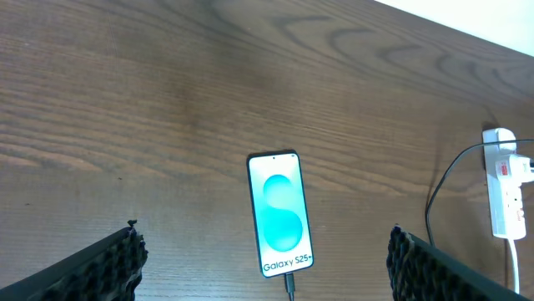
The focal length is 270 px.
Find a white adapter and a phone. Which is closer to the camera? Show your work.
White adapter: pixel (509, 170), depth ≈ 47.0 cm
Phone: pixel (273, 166), depth ≈ 36.9 cm
Comparison: 36.9 < 47.0
Closer to the camera: phone
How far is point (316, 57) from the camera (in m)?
0.431
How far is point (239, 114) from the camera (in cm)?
37.3
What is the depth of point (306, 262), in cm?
36.5
